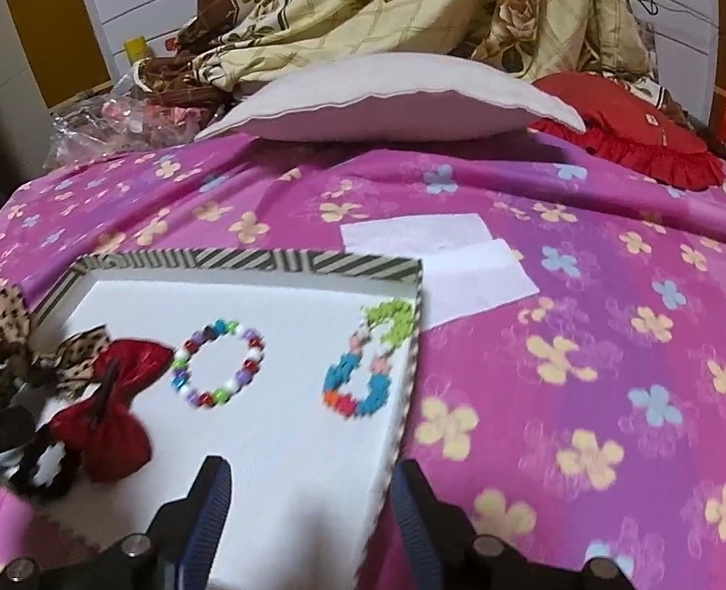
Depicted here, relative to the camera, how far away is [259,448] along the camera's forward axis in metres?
0.214

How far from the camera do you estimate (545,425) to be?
21.5 centimetres

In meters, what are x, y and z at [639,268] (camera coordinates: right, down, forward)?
(0.261, -0.037, 0.319)

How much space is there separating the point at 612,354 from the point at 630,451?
0.250 feet

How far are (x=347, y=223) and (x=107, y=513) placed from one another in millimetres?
312

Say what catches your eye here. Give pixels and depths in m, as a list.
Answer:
- floral bedspread (624, 374): 0.237 m

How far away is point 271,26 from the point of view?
0.761 metres

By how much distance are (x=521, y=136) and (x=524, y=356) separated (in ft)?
1.251

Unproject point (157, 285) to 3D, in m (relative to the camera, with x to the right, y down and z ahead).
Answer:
(-0.186, -0.014, 0.338)

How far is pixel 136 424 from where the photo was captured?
0.221 metres

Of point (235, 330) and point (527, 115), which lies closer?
point (235, 330)

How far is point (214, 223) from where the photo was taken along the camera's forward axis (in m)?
0.404

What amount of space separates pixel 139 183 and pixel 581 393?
0.623 m

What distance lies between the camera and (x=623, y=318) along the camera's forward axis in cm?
27.4

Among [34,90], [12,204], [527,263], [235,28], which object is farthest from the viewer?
[34,90]

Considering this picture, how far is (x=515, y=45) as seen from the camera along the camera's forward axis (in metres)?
0.709

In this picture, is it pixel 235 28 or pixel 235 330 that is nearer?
pixel 235 330

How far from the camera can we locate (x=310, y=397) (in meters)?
0.239
